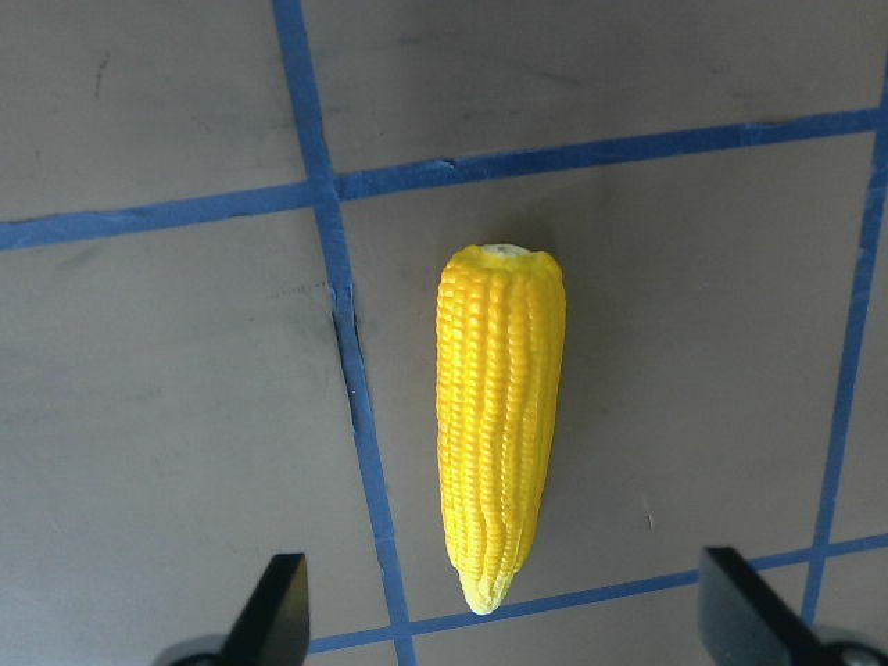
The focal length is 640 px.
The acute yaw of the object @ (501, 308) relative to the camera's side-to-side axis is 89 degrees.
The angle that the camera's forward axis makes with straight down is 24 degrees.
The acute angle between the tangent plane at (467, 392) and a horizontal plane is 36 degrees.
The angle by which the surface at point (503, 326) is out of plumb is 82 degrees.
